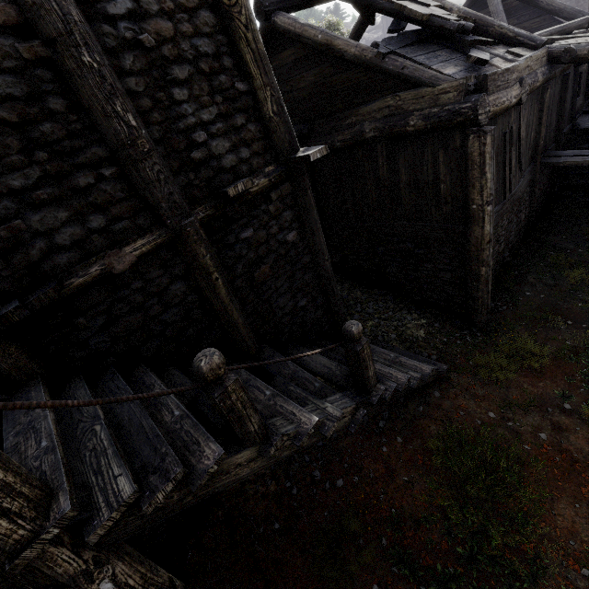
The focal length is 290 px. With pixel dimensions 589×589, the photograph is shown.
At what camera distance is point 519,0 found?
13.5 metres

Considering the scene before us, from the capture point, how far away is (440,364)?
6777 millimetres

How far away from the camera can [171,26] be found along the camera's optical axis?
376 cm

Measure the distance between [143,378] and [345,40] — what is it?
312 inches

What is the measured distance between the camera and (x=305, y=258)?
20.5 ft

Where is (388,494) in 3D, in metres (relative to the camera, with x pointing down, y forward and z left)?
(3.54, 5.21, -1.67)

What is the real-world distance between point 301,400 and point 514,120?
27.6 ft

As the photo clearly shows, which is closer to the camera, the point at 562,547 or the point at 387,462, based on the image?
the point at 562,547

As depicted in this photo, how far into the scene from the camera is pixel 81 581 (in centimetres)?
202

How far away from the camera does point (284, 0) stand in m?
7.27

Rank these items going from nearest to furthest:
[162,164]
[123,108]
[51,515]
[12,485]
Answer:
[12,485], [51,515], [123,108], [162,164]

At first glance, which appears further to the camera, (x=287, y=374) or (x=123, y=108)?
(x=287, y=374)

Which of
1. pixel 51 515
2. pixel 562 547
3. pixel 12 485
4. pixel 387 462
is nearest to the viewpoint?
pixel 12 485

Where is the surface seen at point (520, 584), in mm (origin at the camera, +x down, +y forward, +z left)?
(3934, 3990, -3061)

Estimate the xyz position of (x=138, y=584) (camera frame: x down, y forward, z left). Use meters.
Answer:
(2.34, 2.37, 1.26)

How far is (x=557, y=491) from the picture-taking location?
4.67 metres

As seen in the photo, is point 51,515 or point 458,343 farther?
point 458,343

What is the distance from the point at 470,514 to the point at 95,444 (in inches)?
198

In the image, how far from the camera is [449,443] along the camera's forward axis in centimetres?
559

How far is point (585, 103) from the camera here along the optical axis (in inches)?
536

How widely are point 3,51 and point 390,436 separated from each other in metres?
7.73

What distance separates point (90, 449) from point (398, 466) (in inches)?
202

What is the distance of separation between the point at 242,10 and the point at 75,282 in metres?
4.36
